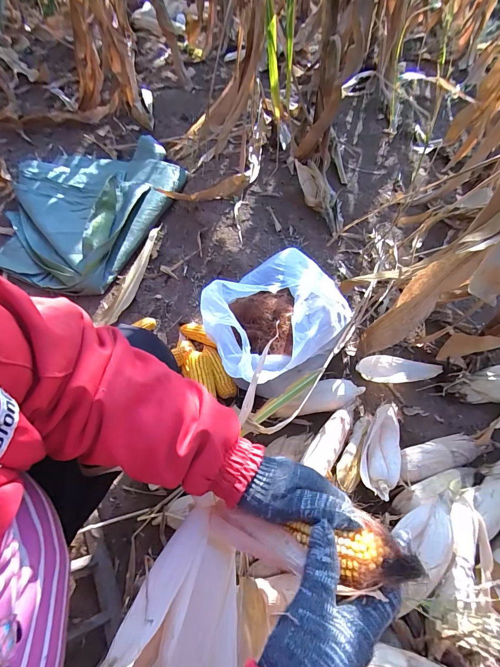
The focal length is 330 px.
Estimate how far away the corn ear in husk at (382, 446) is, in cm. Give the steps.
Edges: (384, 403), (384, 501)
Physical span ≈ 18.9 cm
Apparent span = 501 - 403 = 98 px
Distance from the camera = focal length · physical span / apparent span = 330 · 18.9 / 98 = 63.6 cm
